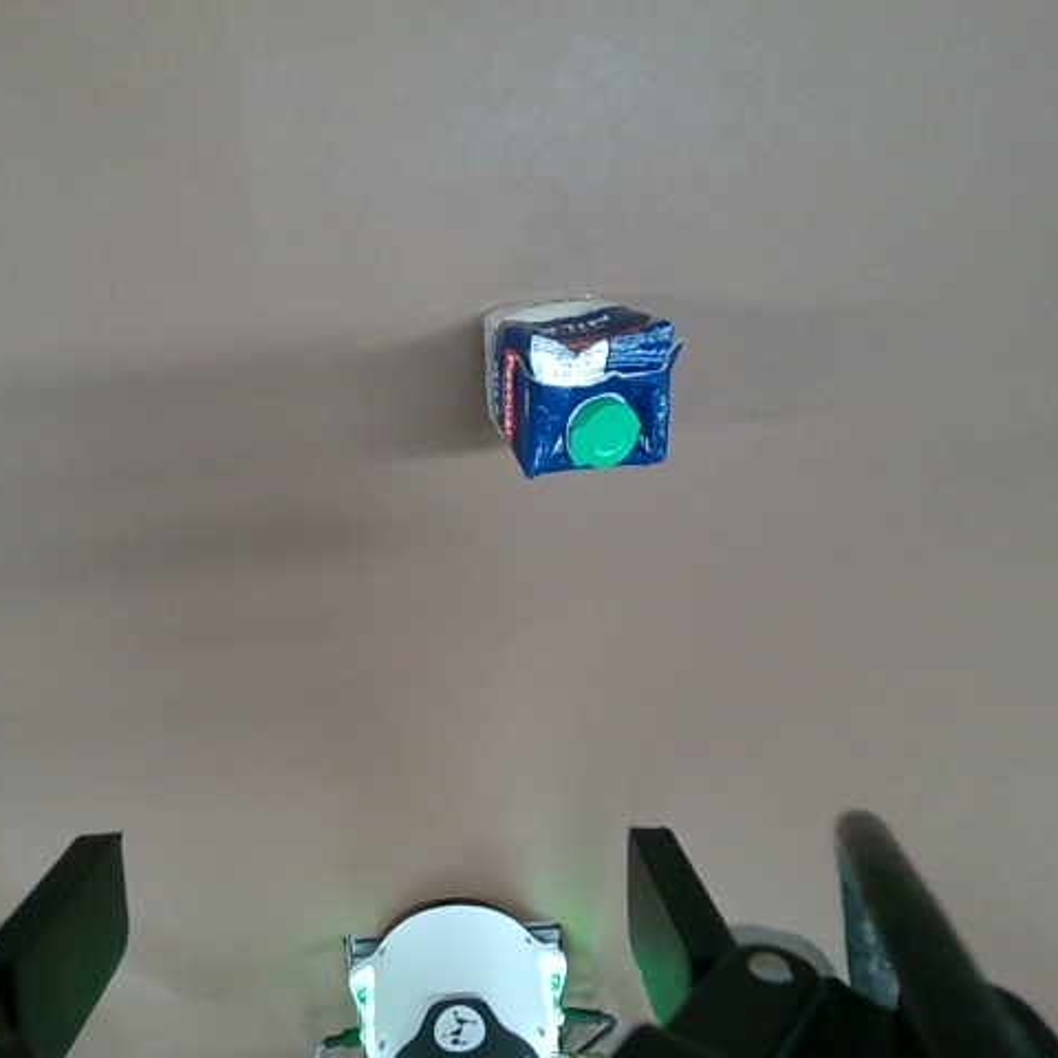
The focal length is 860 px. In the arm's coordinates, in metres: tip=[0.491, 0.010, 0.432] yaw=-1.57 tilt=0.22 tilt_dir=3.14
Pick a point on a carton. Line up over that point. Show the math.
Carton: at (585, 400)
Where the gripper would land: (409, 405)
Error right in the image ≈ 0.082 m
Error up in the image ≈ 0.039 m
Image right, in the arm's axes = (cos(yaw), sin(yaw)) = (cos(-1.57), sin(-1.57)) = (0.001, -1.000)
Image up, in the arm's axes = (-sin(yaw), cos(yaw)) = (1.000, 0.001)
Move = error right * image right + error up * image up = 0.082 * (0.001, -1.000) + 0.039 * (1.000, 0.001) = (0.039, -0.082) m
New position = tip + move = (0.491, 0.010) + (0.039, -0.082) = (0.530, -0.072) m
Length of the move = sqrt(0.039^2 + (-0.082)^2) = 0.091 m
Lined up to begin with (within 0.02 m)? 0.091 >= 0.02, so no
